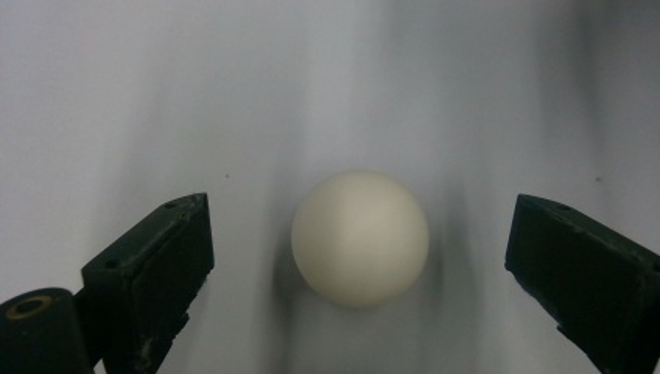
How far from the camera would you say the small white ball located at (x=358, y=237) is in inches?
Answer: Maybe 3.4 inches.
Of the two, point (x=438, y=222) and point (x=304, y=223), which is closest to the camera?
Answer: Point (x=304, y=223) is nearer the lens.
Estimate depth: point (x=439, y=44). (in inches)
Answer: I'd estimate 5.6 inches.
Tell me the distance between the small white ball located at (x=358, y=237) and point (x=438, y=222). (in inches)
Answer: 2.0 inches
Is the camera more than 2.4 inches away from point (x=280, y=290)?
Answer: Yes.
